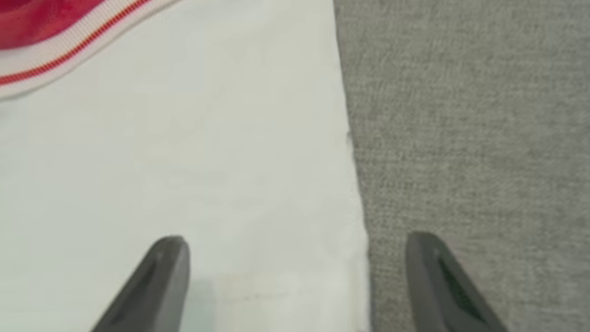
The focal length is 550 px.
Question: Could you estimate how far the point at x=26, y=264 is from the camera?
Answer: approx. 12.2 cm

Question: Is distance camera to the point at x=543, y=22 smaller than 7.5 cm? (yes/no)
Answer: no

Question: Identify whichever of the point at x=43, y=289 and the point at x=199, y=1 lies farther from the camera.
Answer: the point at x=199, y=1

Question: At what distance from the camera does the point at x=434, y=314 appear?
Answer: approx. 8.5 cm

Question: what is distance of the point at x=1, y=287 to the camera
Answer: approx. 12.0 cm

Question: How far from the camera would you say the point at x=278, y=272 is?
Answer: approx. 11.0 cm

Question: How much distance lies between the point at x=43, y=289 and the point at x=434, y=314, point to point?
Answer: approx. 8.4 cm

